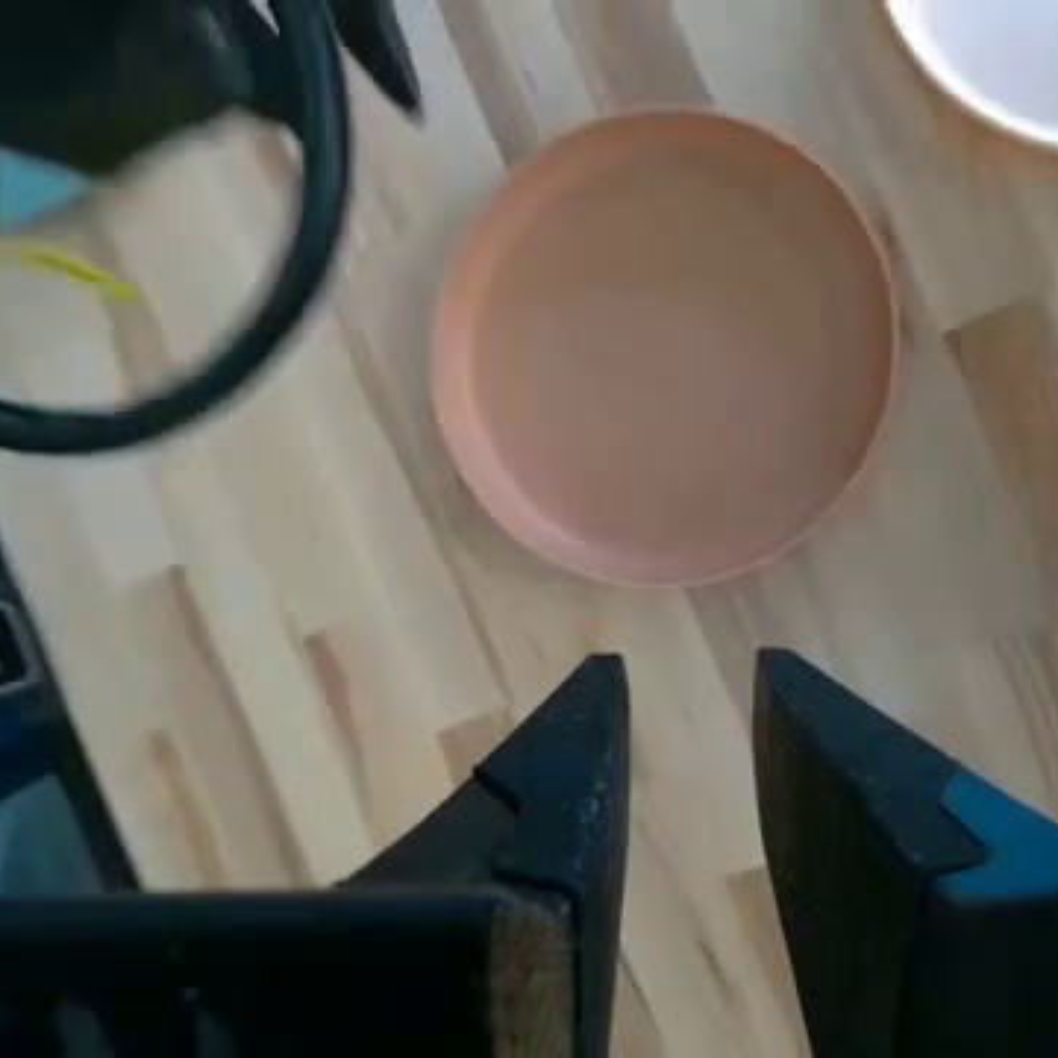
Measure the width of the tan plate near x=665, y=327 from the image.
around 189 millimeters
Depth reading at the tan plate near x=665, y=327?
around 392 millimeters
